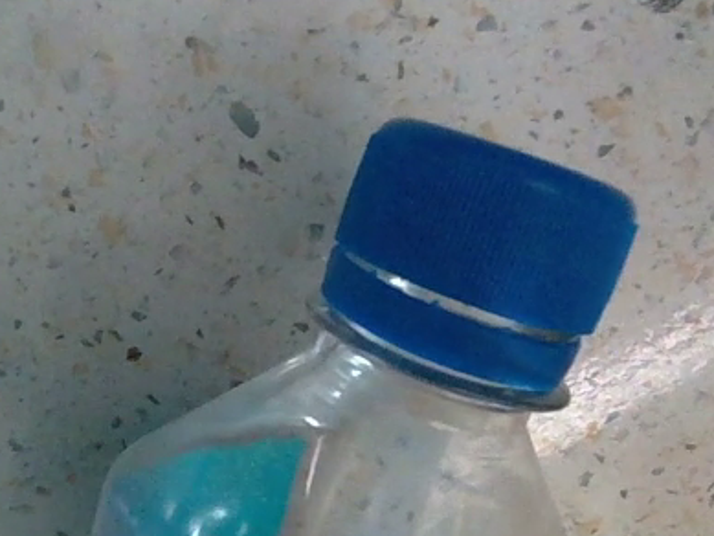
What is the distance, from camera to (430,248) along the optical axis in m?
0.084

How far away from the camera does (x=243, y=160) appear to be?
0.357 feet

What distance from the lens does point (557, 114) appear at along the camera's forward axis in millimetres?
112

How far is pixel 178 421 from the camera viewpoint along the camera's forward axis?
114 millimetres

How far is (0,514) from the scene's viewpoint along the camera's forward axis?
0.117 m

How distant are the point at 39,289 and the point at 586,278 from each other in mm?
80

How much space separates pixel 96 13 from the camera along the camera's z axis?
10.2cm

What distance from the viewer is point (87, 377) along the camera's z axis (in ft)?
0.372

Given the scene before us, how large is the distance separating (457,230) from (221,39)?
47mm

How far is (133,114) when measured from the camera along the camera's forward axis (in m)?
0.106

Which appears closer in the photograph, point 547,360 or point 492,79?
point 547,360

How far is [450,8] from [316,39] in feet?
0.065

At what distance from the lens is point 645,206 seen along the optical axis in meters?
0.117

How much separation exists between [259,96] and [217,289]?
1.19 inches

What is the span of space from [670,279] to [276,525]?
0.076 m

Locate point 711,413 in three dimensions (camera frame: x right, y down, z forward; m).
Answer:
(0.062, 0.026, 0.127)

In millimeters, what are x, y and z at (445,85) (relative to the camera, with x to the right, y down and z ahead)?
(13, -27, 109)

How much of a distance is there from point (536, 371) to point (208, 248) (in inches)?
2.08

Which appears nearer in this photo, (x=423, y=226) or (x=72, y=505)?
(x=423, y=226)

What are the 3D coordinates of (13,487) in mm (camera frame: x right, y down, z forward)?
(-59, 38, 116)
